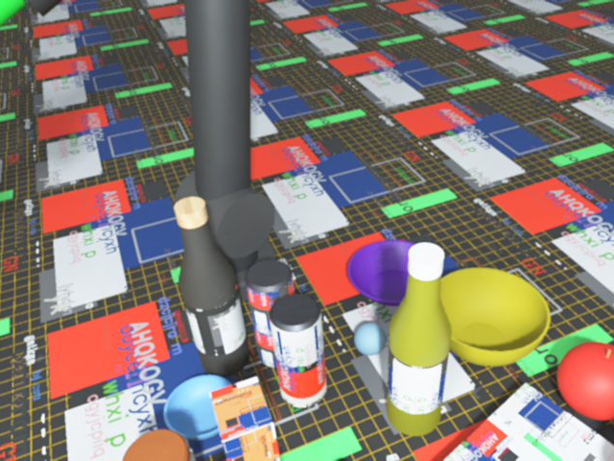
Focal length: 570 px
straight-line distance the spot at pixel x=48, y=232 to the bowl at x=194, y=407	457 mm
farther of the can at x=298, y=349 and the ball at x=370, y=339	the ball
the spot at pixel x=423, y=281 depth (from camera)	487 mm
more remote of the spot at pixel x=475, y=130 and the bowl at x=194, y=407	the spot at pixel x=475, y=130
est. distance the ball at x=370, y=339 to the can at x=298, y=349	125 mm
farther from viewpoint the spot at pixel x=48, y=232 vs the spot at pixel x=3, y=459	the spot at pixel x=48, y=232
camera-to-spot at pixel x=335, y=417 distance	630 mm
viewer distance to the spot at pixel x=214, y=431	602 mm
